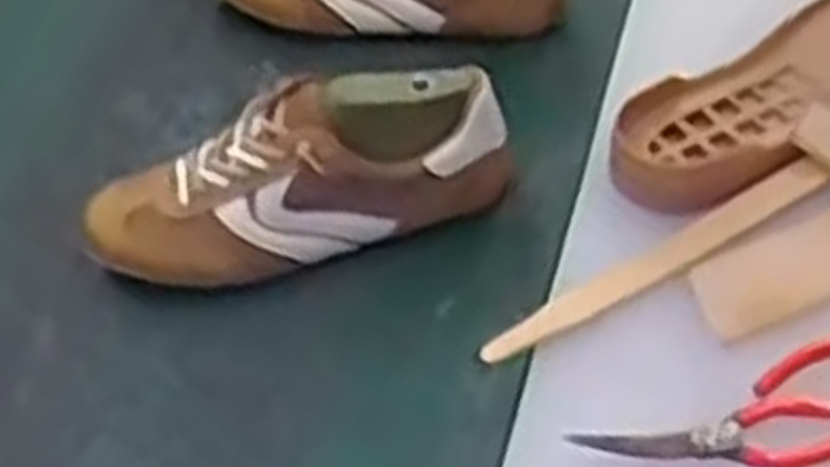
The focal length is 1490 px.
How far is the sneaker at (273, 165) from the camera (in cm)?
89.6
